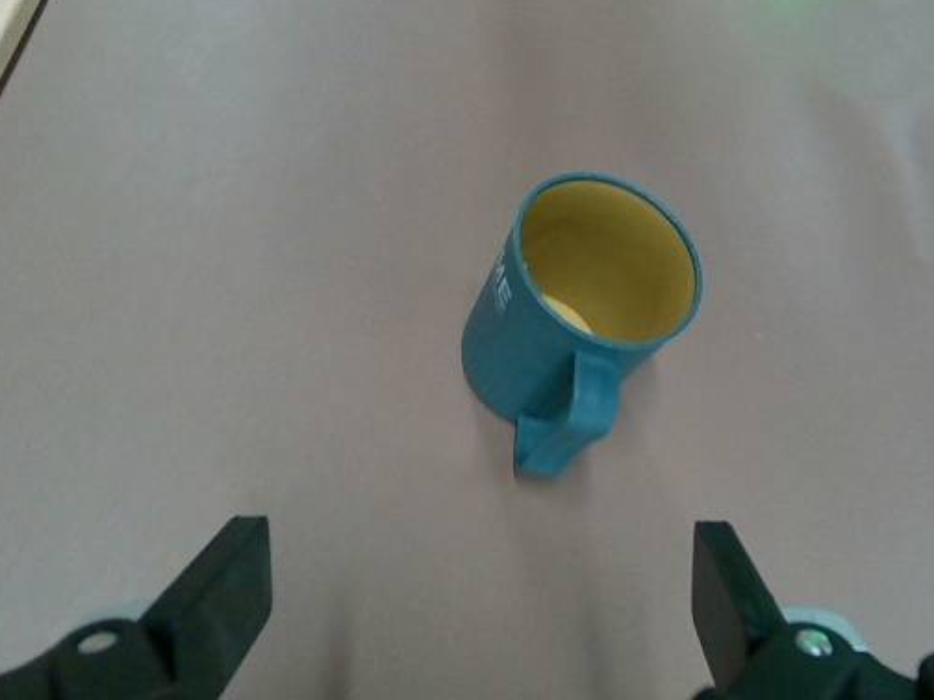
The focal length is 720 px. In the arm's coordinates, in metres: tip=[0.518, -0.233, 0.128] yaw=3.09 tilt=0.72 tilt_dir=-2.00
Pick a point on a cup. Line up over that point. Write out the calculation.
Cup: at (593, 282)
Where the gripper would land: (396, 612)
Gap right in the image ≈ 0.076 m
Gap up in the image ≈ 0.140 m
Image right, in the arm's axes = (cos(yaw), sin(yaw)) = (cos(3.09), sin(3.09)) = (-0.999, 0.052)
Image up, in the arm's axes = (-sin(yaw), cos(yaw)) = (-0.052, -0.999)
Move = gap right * image right + gap up * image up = 0.076 * (-0.999, 0.052) + 0.140 * (-0.052, -0.999) = (-0.083, -0.136) m
Target = tip + move = (0.518, -0.233) + (-0.083, -0.136) = (0.435, -0.369) m
Length of the move = sqrt((-0.083)^2 + (-0.136)^2) = 0.159 m
Already lined up (within 0.02 m)? 0.159 >= 0.02, so no
